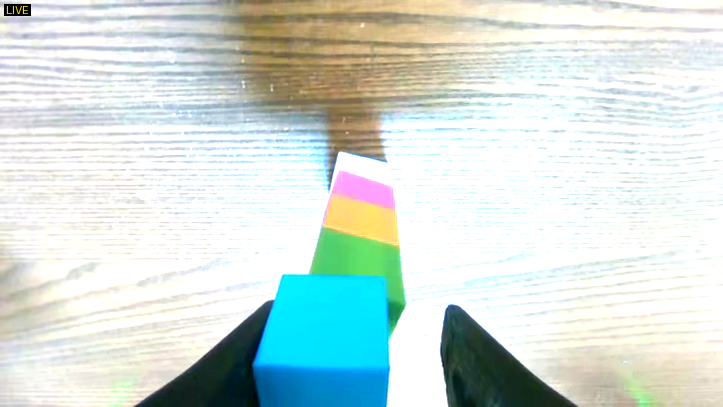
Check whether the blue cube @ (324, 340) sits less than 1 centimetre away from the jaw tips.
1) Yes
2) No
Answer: 2
